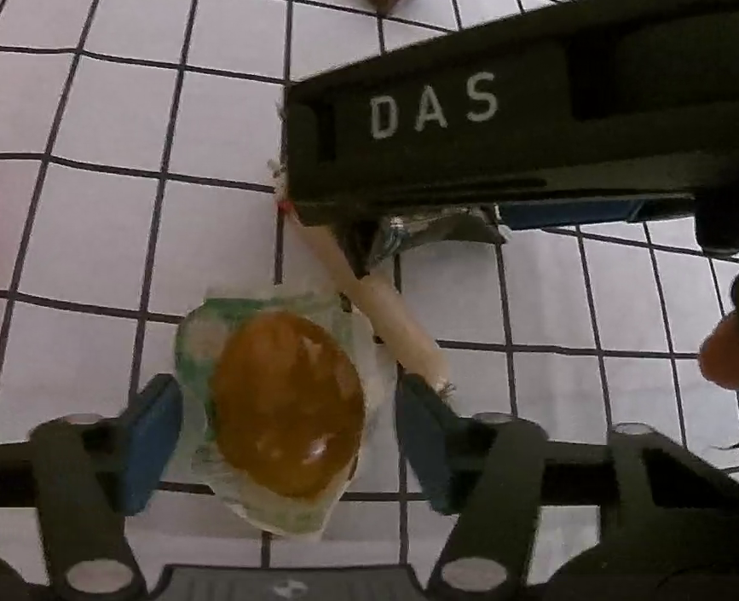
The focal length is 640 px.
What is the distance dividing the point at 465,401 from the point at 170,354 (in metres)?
0.085

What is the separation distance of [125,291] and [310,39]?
11.9 cm

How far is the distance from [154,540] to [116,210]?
0.093m

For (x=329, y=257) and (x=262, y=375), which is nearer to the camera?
(x=262, y=375)

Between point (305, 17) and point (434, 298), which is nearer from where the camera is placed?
point (434, 298)

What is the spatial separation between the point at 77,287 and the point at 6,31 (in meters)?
0.104

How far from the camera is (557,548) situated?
0.176 meters

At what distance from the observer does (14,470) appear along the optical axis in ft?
0.257

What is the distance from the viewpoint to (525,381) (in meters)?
0.194

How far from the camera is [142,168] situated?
0.180 metres

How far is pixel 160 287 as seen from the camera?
6.63 inches

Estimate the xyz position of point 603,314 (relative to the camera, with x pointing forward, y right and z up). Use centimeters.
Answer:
(21.5, 8.2, -0.6)

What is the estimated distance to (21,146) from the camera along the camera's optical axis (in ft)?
0.556

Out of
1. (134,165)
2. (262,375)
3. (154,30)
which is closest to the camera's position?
(262,375)

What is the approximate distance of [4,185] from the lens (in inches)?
6.41

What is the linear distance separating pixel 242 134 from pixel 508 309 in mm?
102

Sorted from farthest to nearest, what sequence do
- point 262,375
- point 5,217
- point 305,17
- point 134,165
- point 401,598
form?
point 305,17 > point 134,165 > point 5,217 > point 262,375 > point 401,598

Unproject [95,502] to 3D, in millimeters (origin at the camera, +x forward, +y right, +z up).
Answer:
(72, -33, -26)

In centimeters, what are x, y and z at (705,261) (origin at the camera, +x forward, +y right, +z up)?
(24.5, 14.4, 1.3)

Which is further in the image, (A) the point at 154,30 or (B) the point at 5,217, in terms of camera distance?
(A) the point at 154,30

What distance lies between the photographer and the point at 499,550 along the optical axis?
6.8 cm

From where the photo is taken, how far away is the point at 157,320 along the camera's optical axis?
0.164 metres

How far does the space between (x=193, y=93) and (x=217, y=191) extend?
0.127ft
